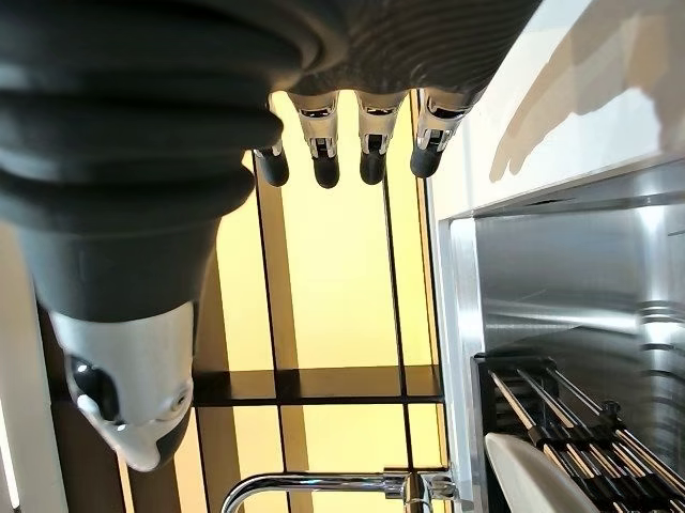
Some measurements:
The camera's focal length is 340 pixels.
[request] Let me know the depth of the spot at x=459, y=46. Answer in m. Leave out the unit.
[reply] 0.08
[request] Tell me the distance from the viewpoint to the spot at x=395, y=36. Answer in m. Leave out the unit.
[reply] 0.07
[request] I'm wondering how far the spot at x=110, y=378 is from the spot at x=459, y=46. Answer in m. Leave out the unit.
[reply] 0.10
